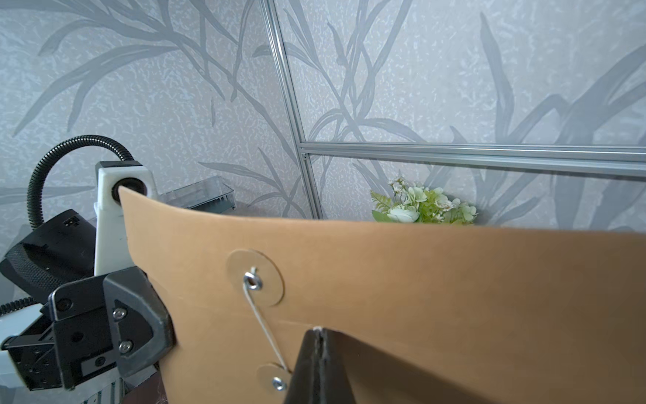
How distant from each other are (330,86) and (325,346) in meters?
0.705

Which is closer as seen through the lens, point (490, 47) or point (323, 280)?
point (323, 280)

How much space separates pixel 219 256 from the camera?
0.327 ft

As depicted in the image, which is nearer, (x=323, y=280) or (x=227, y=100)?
(x=323, y=280)

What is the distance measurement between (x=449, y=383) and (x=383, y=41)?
1.960ft

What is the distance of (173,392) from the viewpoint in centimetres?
16.1

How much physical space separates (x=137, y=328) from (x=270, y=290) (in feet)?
0.474

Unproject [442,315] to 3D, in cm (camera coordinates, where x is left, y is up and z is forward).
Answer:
(-3.2, -2.8, 6.8)

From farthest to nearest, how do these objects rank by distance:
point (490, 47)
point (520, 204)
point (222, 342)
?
point (520, 204) → point (490, 47) → point (222, 342)

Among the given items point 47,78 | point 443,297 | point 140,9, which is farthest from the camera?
point 140,9

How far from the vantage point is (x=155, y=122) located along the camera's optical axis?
2.046 feet

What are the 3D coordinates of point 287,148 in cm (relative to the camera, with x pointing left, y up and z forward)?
(12.9, 17.6, 87.5)

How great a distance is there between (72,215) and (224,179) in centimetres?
53.9

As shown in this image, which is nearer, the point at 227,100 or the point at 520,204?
the point at 520,204

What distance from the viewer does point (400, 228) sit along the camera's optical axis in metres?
0.067

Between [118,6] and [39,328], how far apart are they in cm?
63.4

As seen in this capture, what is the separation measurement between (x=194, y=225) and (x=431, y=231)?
0.090 m

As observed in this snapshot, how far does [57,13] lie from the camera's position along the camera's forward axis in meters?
0.488

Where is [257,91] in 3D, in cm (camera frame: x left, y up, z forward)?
(20.9, 32.5, 77.4)

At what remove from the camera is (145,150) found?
62.1 centimetres

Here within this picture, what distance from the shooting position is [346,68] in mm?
631

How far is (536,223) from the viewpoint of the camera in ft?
1.506

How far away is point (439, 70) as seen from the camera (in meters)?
0.475
